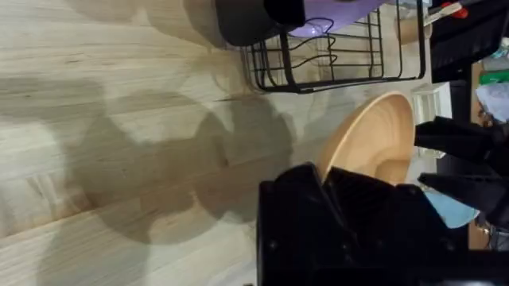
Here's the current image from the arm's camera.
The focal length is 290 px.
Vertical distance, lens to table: 330 mm.
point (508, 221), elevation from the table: 270 mm.
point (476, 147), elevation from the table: 231 mm.
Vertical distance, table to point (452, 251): 300 mm.
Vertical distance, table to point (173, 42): 0 mm.
